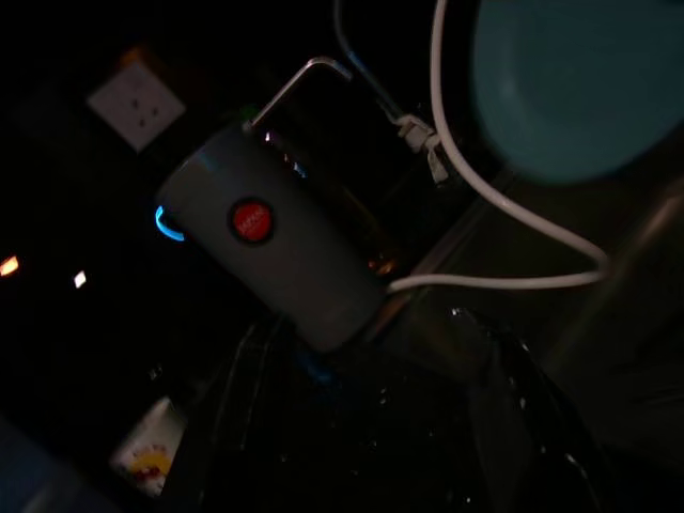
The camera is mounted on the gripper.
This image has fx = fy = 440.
Measured from the camera, point (518, 414) is 7.6 cm away.
A straight line from point (255, 284) to point (326, 267) would be 7.4 cm long.
From the viewpoint of this photo, point (223, 386) is 7.8 cm away.
The straight-line distance between point (515, 461) and point (223, 386) is 5.3 cm.
From where the picture was taken, point (245, 138) is about 43.0 cm away.
A string stretched from point (245, 138) to point (518, 414) would measure 40.5 cm.
Between point (326, 267) and point (515, 461), the greater distance from the camera belongs to point (326, 267).
